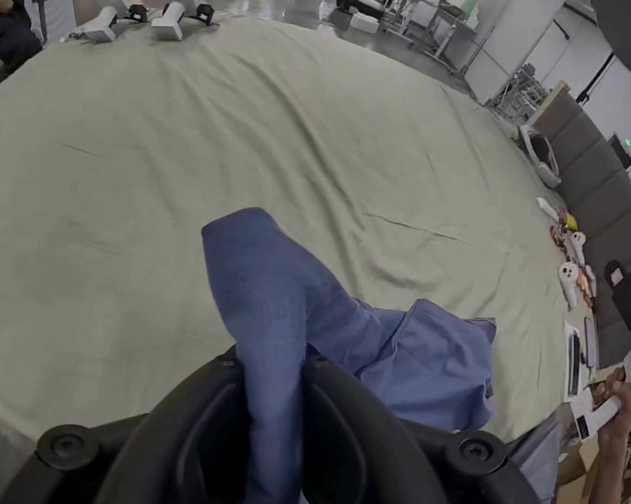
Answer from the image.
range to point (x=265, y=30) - 24.1 inches
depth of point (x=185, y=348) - 9.1 inches
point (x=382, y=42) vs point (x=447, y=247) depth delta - 80.1 inches
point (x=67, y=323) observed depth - 7.4 inches
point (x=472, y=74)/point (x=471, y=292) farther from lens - Point (x=472, y=74)
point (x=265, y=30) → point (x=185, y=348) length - 34.2 inches
